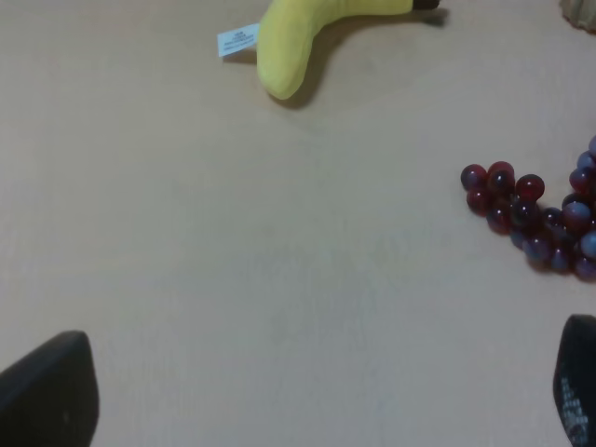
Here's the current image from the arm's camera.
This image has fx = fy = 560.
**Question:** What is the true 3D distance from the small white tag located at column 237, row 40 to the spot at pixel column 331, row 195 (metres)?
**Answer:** ~0.167 metres.

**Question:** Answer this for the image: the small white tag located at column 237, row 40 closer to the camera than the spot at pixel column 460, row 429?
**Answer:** Nope.

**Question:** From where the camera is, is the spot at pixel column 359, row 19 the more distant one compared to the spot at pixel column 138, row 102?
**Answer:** Yep.

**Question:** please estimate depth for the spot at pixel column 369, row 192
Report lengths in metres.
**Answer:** ~0.415 metres.

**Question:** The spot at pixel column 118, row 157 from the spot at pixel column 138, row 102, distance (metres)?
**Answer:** ~0.055 metres.

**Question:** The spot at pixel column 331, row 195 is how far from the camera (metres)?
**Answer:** ~0.412 metres.

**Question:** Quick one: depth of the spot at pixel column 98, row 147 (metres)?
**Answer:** ~0.421 metres.

